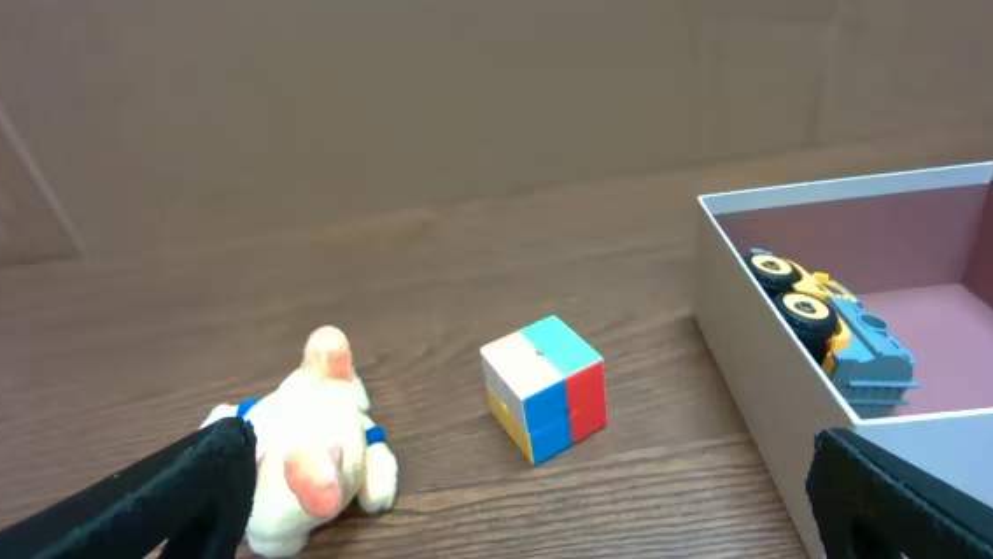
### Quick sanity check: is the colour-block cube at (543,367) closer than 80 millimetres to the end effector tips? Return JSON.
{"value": false}

